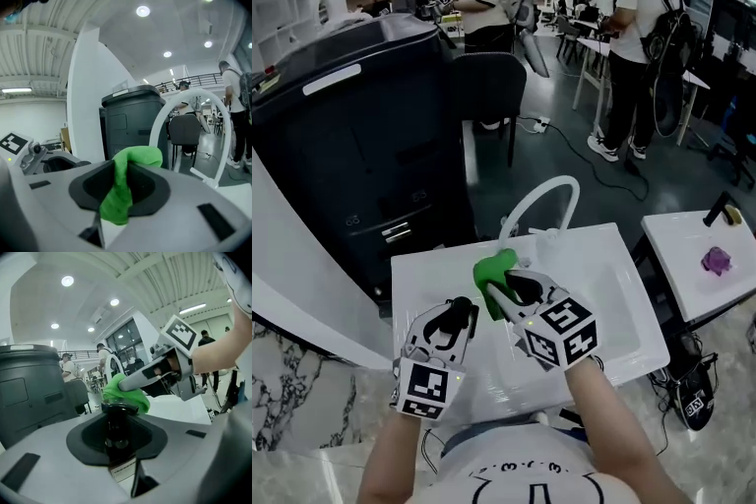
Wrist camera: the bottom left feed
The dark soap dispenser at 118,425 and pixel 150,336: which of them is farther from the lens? pixel 150,336
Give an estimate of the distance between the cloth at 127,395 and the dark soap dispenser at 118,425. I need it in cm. 6.4cm
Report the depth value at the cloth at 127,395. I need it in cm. 15.1cm
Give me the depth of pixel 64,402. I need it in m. 0.373m
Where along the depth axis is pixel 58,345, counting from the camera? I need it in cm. 374.0cm
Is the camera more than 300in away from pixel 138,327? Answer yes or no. no
